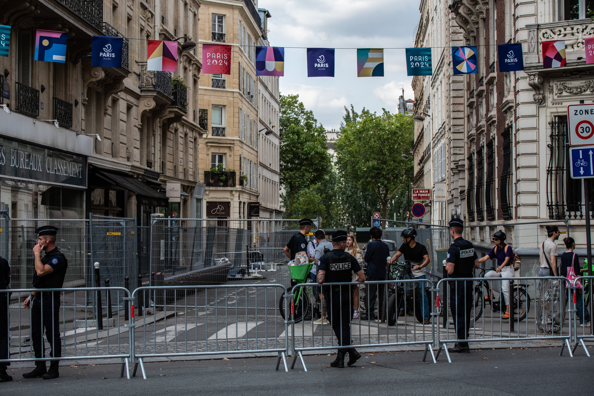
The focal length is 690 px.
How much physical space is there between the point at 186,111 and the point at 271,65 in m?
16.6

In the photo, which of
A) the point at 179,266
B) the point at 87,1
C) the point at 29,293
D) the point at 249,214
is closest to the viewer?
the point at 29,293

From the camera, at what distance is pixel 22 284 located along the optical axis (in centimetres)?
1352

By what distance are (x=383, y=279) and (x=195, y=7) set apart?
98.7ft

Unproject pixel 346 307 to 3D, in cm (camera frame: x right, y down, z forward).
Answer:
(63, 141, 881)

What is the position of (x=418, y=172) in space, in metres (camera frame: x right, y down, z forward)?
(11.19, -2.34, 63.34)

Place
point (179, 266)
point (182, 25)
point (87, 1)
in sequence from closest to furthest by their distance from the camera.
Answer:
1. point (179, 266)
2. point (87, 1)
3. point (182, 25)

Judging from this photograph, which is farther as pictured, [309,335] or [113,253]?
[113,253]

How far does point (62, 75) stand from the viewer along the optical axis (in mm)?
21234

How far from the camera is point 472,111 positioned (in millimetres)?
26547

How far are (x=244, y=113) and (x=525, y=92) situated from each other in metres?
36.4

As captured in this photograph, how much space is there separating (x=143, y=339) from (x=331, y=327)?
97.3 inches

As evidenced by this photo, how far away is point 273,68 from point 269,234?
4762 millimetres

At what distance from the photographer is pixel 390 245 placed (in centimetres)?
2080

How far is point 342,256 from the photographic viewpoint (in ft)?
29.2

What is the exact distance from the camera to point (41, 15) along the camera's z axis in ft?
60.3

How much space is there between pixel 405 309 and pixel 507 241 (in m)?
11.1

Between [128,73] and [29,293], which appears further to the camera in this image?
[128,73]

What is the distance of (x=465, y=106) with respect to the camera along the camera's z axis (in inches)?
1109

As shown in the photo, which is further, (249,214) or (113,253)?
(249,214)

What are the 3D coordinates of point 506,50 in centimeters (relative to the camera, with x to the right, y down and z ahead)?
(489, -346, 1606)

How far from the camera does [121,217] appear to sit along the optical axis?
958 inches

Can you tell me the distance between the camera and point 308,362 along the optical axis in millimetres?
9055
